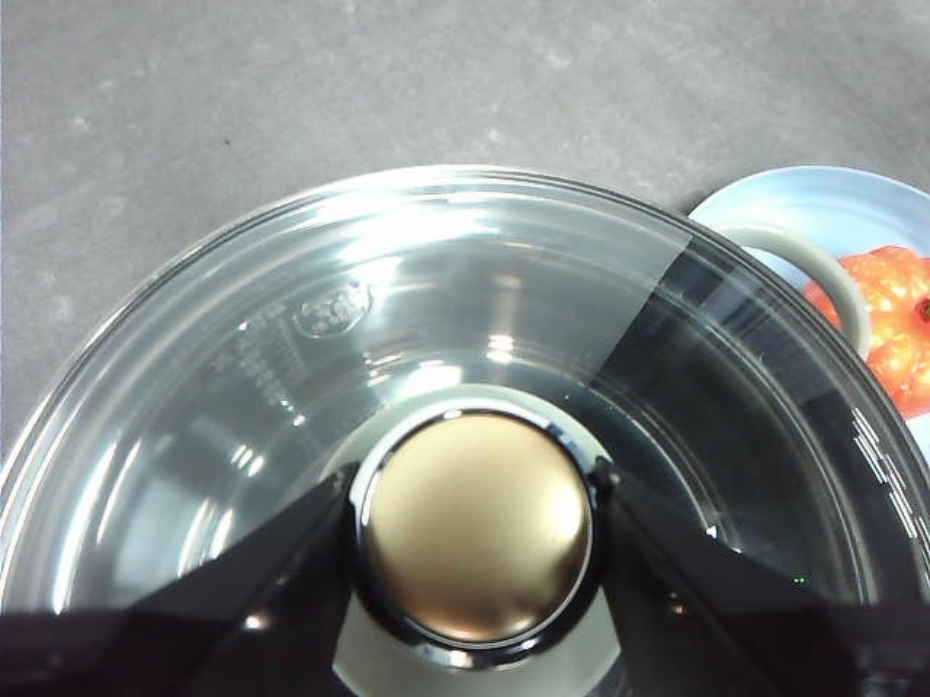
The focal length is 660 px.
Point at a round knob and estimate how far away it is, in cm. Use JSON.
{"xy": [480, 526], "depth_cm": 11.2}
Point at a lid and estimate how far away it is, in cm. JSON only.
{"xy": [372, 294], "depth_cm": 21.8}
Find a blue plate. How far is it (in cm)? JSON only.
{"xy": [853, 211], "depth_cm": 37.3}
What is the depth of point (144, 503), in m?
0.194
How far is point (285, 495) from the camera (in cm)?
22.7
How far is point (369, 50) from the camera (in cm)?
42.4
